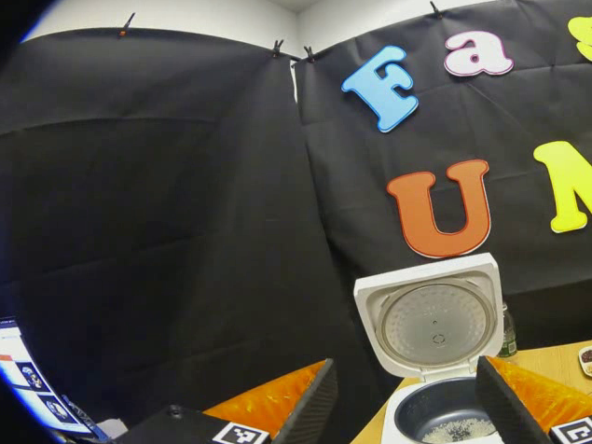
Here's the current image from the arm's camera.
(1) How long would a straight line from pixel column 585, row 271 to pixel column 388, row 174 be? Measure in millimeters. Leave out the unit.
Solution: 670
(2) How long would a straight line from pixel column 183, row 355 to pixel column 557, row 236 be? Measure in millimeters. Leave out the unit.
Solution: 1038
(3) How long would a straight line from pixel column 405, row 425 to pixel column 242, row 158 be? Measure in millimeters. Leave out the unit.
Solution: 845
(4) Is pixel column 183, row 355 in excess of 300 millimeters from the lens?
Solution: yes
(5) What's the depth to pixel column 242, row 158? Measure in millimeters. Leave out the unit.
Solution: 879
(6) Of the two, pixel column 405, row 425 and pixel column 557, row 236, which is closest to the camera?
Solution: pixel column 405, row 425
